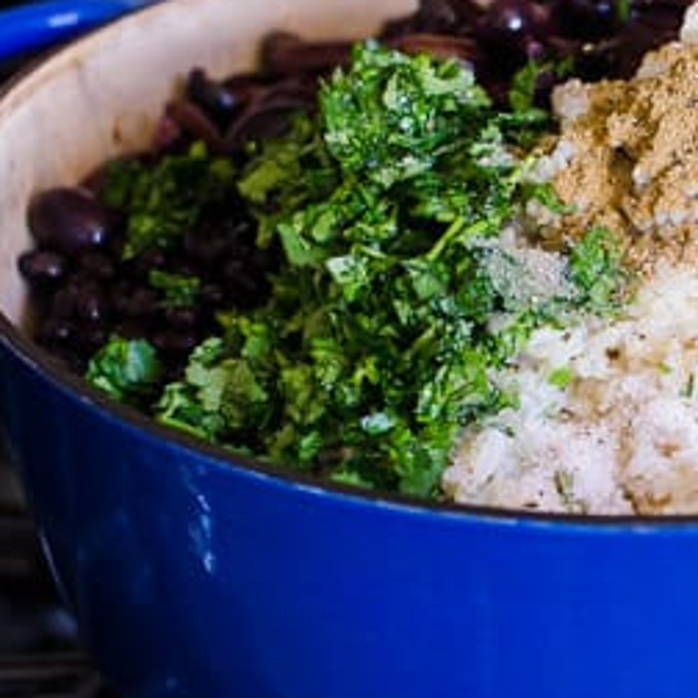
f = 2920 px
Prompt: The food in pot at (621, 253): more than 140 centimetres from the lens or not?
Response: No.

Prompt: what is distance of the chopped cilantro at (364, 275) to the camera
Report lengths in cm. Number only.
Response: 57.0

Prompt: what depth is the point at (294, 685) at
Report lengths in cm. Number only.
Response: 51.8

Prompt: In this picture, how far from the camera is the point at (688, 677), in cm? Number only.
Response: 49.6

